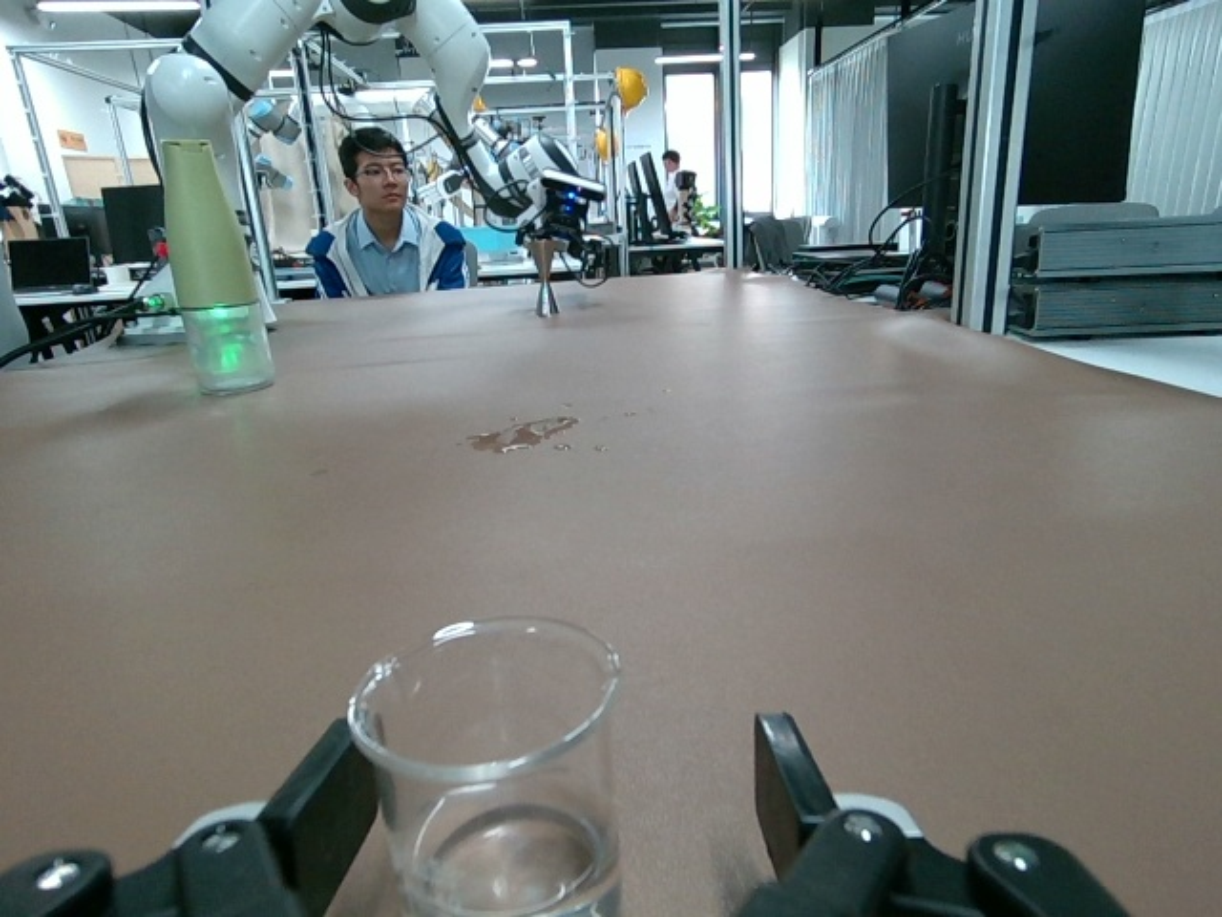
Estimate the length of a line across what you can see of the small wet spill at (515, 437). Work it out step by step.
Actual size ≈ 7.8 cm
Opposite edges: (471, 446), (575, 425)
Size in pixels = √((575 - 471)² + (446 - 425)²) = 106 px
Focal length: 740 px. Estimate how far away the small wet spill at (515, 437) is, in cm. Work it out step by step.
Depth = focal length · actual size / size in pixels = 740 · 7.8 / 106 = 54.5 cm
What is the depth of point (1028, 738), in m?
0.20
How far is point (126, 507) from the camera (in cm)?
42.4
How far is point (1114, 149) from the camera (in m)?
1.02
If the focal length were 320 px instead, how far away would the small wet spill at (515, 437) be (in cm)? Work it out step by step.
Depth = focal length · actual size / size in pixels = 320 · 7.8 / 106 = 23.5 cm
